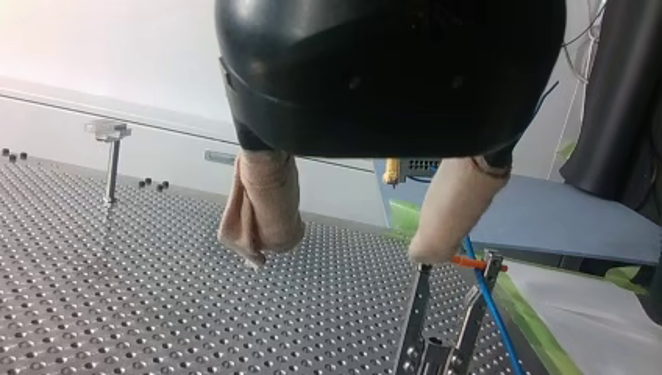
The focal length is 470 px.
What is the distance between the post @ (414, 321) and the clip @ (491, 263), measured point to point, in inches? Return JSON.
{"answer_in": 1.6}
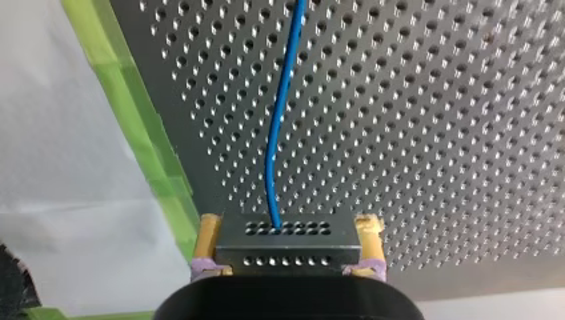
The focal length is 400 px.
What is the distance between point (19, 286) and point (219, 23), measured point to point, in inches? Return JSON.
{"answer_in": 19.3}
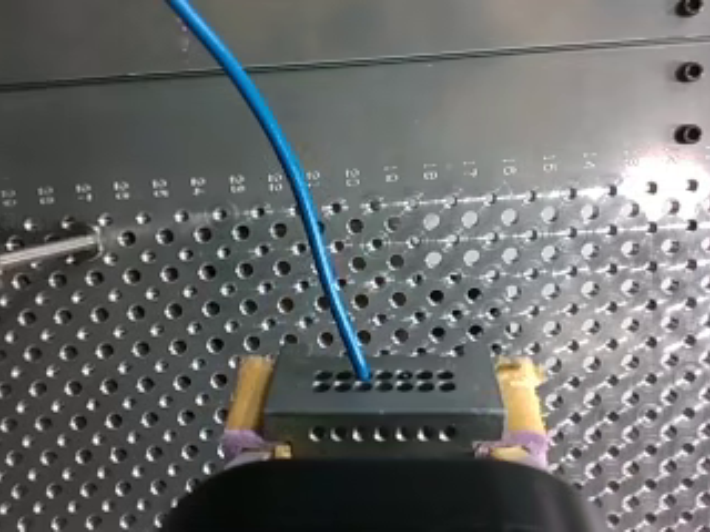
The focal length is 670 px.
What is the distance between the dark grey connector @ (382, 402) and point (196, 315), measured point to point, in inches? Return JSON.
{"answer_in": 10.3}
